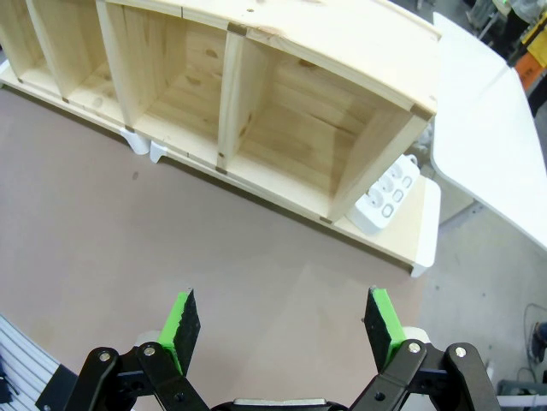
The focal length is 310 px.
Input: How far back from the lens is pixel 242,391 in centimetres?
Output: 42.5 cm.
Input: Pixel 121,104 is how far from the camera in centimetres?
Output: 44.4 cm.
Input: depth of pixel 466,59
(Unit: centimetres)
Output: 104.5 cm.
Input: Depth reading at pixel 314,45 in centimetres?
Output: 25.1 cm.
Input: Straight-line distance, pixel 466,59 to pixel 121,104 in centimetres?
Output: 133.4 cm.
